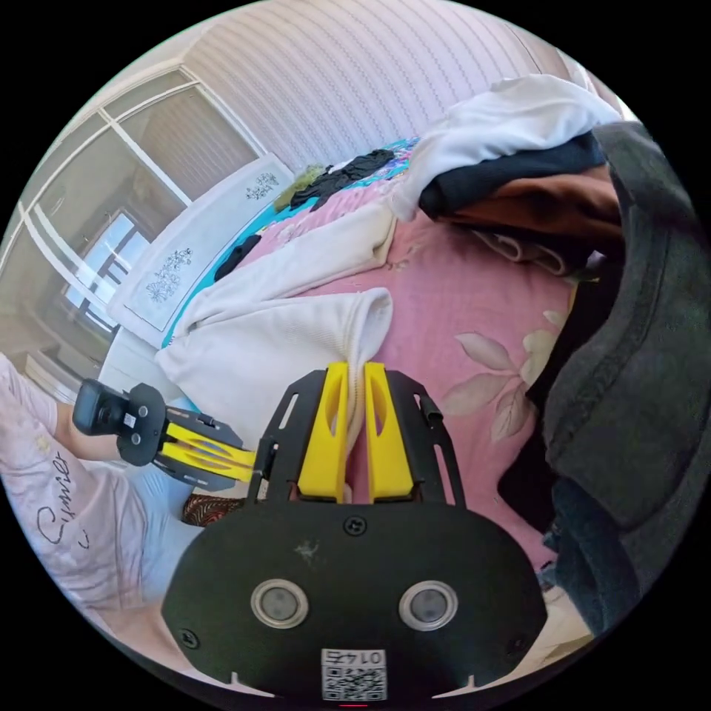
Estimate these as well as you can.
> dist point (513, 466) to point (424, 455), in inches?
4.3
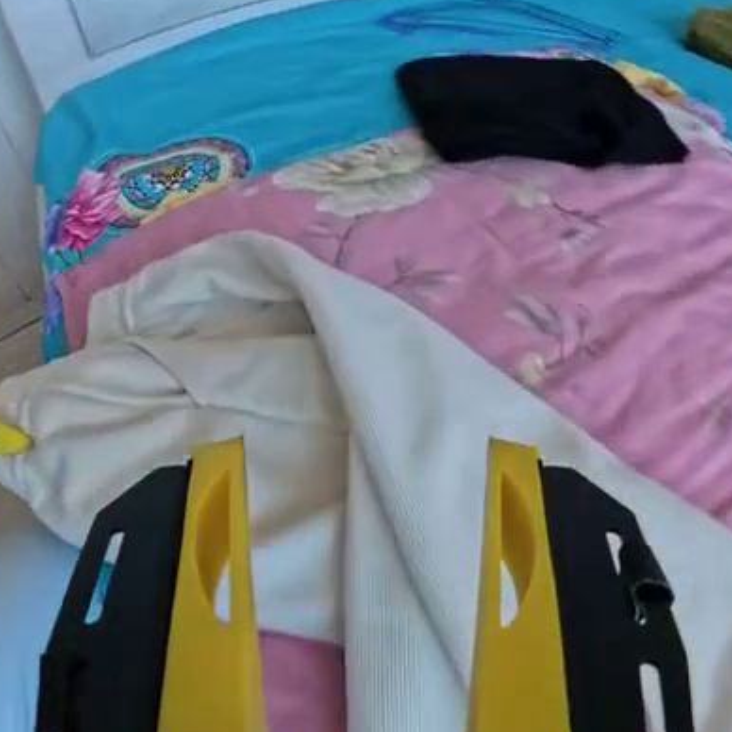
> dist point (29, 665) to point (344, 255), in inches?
15.9
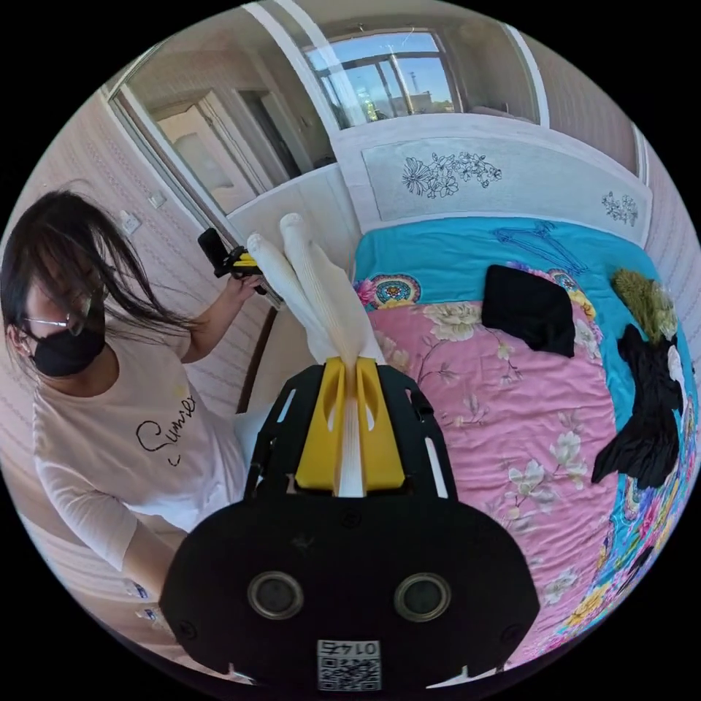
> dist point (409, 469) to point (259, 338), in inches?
65.5
